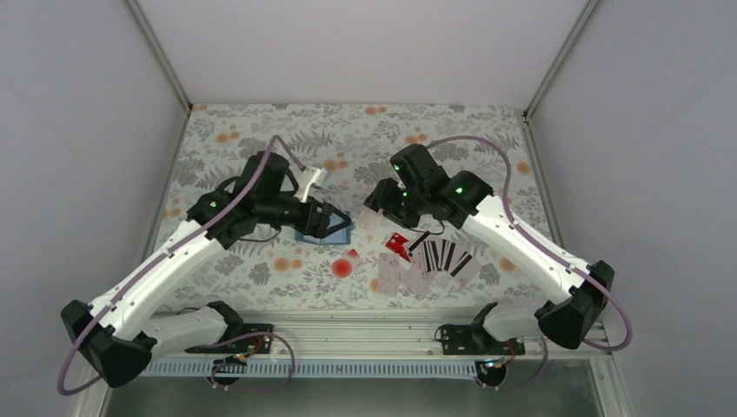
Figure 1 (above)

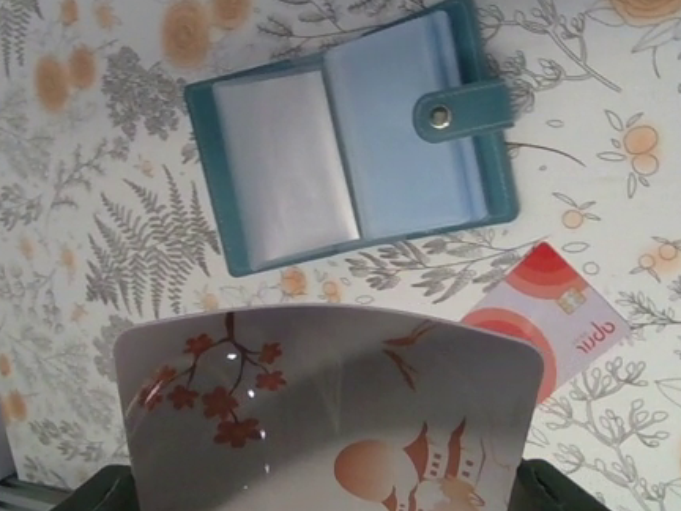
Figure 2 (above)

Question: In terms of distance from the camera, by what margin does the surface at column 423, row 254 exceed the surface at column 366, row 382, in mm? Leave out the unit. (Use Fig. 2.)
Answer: 249

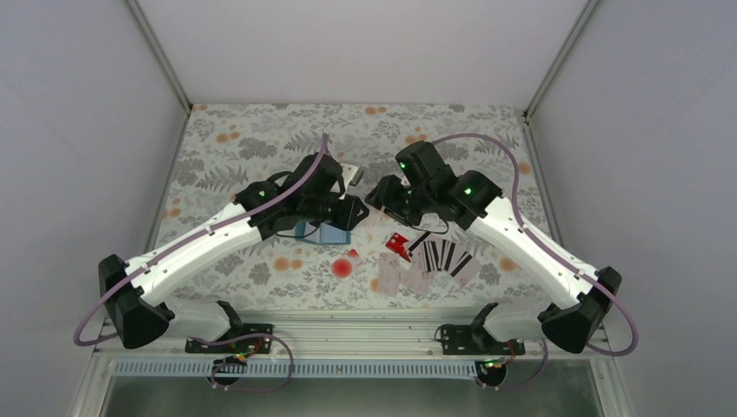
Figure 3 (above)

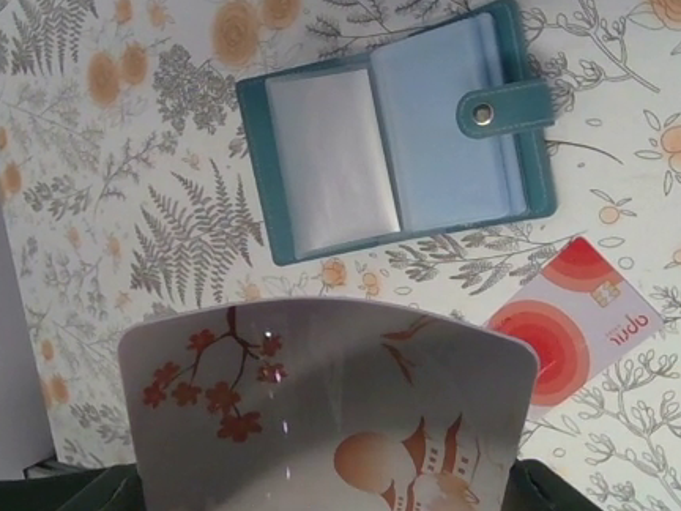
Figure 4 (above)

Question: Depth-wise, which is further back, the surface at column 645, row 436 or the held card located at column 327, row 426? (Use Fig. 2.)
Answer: surface at column 645, row 436

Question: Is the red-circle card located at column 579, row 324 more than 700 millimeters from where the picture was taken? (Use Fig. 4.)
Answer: nope

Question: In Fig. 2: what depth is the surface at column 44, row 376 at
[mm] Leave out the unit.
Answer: 574

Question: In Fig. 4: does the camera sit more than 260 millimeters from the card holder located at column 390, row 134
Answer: yep

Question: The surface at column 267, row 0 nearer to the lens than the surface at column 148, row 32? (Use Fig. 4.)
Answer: yep

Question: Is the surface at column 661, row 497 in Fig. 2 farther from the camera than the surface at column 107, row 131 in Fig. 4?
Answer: nope

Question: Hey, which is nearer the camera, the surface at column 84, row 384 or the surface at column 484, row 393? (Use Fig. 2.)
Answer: surface at column 484, row 393

